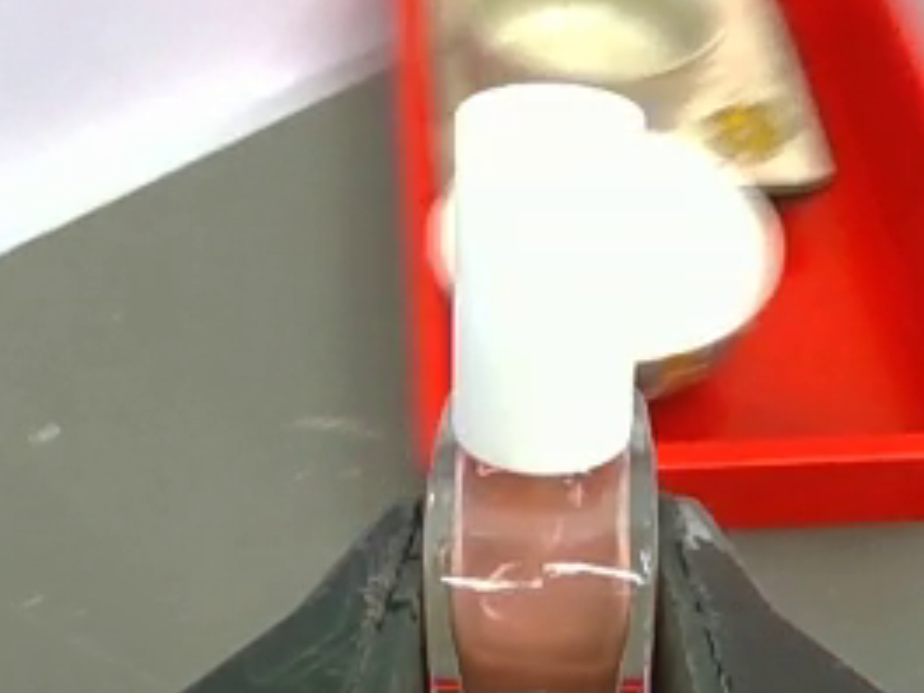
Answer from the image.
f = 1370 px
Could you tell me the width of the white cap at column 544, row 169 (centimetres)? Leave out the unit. 1.4
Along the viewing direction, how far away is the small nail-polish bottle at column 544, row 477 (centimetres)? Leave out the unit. 12.0
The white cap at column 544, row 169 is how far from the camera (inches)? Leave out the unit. 4.3
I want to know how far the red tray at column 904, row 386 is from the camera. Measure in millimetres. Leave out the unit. 697
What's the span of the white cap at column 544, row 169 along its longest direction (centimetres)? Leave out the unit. 3.3
